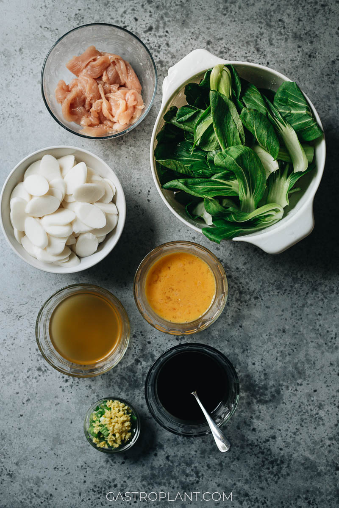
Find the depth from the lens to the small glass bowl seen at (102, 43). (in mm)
715
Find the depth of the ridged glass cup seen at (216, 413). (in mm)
692
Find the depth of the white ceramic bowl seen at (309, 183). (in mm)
632
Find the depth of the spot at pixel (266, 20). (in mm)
711
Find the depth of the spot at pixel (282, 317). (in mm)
717
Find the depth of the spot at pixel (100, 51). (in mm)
719
